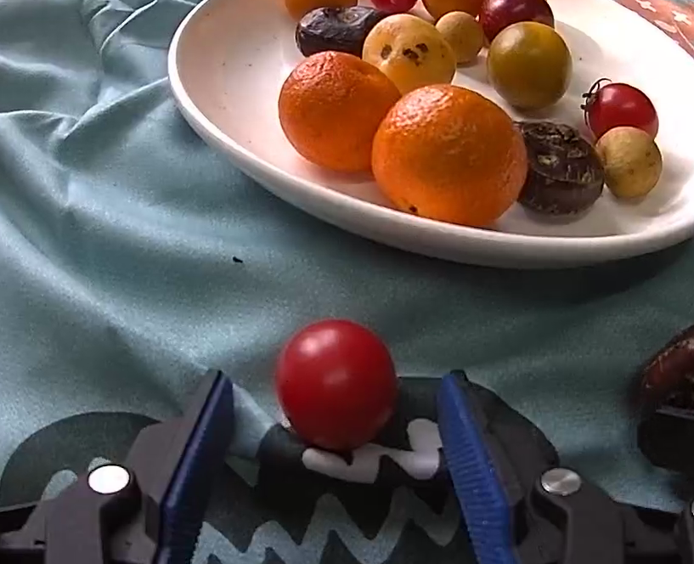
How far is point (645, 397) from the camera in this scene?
0.12 m

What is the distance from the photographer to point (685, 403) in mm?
110

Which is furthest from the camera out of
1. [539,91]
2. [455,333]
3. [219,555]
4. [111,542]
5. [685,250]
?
[539,91]

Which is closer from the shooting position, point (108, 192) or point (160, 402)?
point (160, 402)

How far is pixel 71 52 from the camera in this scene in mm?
243

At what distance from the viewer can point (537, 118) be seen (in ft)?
0.70

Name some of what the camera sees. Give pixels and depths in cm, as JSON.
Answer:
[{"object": "white plate", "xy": [247, 66], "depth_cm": 22.5}, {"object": "red cherry tomato", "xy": [335, 383], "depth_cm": 11.4}, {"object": "light blue printed cloth", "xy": [10, 262], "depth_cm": 14.1}]

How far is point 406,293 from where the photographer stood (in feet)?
0.49

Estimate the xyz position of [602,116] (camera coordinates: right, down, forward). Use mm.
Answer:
(104, -65, 186)

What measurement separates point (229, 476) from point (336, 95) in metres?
0.12

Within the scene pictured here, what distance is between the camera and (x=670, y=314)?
149mm

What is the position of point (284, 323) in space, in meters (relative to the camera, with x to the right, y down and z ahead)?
(-0.017, 0.011, 0.142)

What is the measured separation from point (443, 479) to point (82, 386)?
9.8cm

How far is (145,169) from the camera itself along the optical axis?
0.603 ft

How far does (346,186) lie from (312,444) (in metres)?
0.09

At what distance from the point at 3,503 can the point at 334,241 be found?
12.4cm

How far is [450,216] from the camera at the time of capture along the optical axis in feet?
0.47

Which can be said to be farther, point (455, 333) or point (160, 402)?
point (455, 333)
